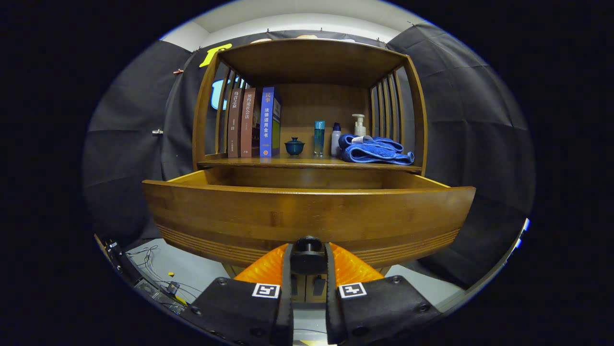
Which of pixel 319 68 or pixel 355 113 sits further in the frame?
pixel 355 113

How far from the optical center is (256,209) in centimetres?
14.0

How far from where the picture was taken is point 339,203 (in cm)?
14.0

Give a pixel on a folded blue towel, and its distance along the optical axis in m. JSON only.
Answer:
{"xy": [374, 150], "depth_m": 0.351}

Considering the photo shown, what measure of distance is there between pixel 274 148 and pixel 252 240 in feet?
1.458

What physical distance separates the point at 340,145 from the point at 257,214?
0.350m

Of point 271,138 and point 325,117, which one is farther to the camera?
point 325,117

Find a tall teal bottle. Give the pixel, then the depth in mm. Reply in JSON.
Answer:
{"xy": [319, 137], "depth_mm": 558}

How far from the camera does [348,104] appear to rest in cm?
60.5

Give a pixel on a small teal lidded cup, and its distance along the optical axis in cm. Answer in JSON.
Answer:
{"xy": [294, 146], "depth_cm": 53.4}

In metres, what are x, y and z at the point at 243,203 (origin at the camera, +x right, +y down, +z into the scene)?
(-0.063, 0.027, 0.139)

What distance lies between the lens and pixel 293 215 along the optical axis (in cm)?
14.2

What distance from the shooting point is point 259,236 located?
14.7 cm

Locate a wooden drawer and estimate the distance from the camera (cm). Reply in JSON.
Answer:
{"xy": [307, 211], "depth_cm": 14.1}

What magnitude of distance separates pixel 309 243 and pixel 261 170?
283 mm

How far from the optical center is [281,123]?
2.077ft

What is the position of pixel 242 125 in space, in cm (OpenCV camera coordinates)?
(-22.0, -19.9, 44.9)

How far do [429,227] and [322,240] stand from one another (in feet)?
0.467

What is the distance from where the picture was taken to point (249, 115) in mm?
444

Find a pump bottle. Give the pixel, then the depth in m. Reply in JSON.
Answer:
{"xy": [359, 124], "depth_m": 0.549}

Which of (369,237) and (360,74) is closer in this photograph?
(369,237)

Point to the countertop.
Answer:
(269, 162)

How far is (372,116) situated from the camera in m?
0.585
